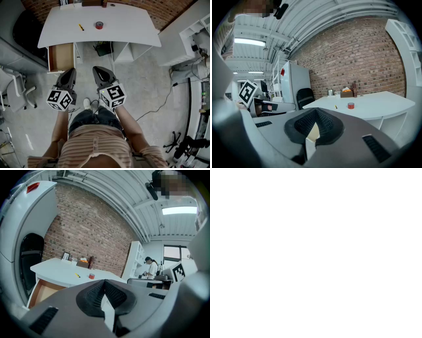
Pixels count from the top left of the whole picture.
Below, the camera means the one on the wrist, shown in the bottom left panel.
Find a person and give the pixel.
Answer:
(151, 267)

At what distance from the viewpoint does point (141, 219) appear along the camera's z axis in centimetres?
142.0

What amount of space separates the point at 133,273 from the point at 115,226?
1.590 meters

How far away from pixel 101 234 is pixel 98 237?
94 mm

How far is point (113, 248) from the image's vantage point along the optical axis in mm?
1299

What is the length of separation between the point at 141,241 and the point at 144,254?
2.830 ft

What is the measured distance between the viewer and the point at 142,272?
178.8 centimetres

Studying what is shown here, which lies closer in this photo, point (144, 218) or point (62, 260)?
point (62, 260)

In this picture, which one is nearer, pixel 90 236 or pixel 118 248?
pixel 90 236

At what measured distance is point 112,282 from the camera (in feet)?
0.306

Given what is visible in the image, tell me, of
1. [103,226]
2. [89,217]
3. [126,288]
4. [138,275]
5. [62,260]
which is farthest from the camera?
[138,275]

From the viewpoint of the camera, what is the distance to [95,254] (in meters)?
1.049

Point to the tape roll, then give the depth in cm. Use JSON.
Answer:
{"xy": [92, 275], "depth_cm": 51.1}

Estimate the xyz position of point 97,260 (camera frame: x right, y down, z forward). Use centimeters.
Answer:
(-16.9, 14.8, 108.8)

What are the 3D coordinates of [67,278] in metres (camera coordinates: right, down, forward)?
(-0.310, 0.202, 0.328)

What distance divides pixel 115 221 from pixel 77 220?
1.014 metres

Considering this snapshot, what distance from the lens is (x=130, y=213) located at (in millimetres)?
1221

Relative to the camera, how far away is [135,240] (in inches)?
77.22

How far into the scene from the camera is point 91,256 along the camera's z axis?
36.78 inches
